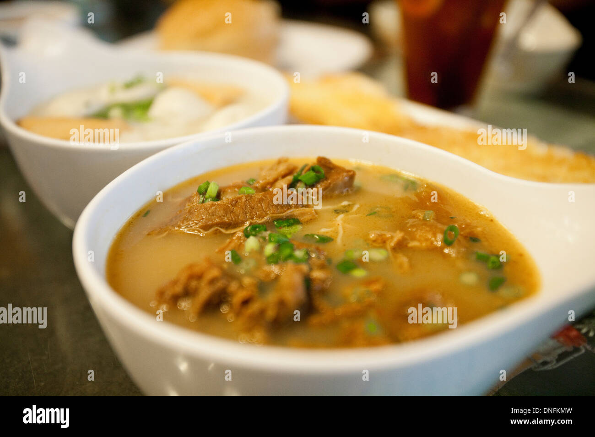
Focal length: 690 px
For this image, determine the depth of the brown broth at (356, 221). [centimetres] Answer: 24.9 centimetres
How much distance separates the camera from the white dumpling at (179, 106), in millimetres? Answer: 330 millimetres
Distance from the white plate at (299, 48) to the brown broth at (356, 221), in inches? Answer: 10.5 inches
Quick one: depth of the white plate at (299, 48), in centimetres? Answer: 48.7 centimetres
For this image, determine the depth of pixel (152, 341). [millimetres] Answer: 189 millimetres
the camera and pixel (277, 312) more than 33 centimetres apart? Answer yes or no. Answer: no
